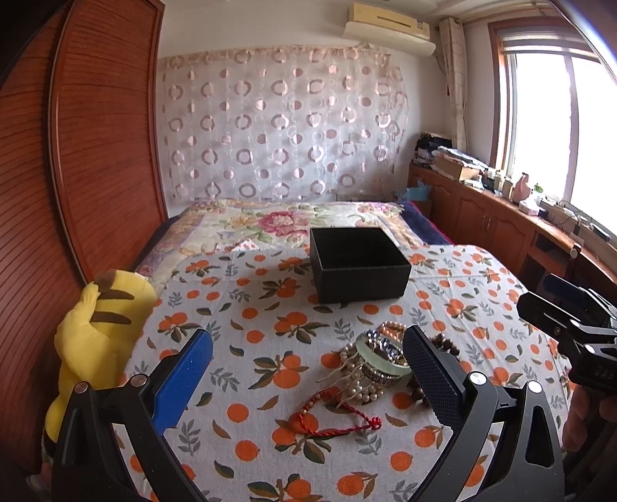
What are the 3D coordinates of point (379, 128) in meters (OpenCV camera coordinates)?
(0.661, -1.254, 1.885)

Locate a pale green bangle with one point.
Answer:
[378, 360]

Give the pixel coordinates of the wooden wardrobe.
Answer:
(96,155)

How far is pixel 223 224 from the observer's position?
1173 mm

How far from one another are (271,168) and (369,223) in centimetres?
120.2

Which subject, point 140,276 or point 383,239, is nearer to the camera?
point 383,239

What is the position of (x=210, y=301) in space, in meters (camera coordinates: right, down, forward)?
(-0.142, 0.055, 0.322)

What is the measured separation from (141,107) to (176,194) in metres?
1.310

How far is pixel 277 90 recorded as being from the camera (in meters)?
1.639

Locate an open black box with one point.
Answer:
(359, 263)

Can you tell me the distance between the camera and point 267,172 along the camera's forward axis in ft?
6.668

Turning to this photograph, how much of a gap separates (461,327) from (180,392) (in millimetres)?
337

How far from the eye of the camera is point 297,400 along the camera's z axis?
204 millimetres

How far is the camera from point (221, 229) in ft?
3.685

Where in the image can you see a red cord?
[332, 419]

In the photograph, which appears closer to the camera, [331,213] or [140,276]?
[140,276]

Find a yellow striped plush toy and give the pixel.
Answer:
(95, 332)

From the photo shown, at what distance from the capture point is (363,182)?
2157 millimetres

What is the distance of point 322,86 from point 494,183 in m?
1.664

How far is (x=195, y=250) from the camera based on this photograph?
2.930 ft

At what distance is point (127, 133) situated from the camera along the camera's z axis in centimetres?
70.8

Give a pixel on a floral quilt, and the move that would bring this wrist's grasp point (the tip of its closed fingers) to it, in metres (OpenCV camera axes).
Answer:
(278, 224), offset (-0.155, -0.233, 1.083)

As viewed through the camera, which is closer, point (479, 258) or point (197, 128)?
point (479, 258)
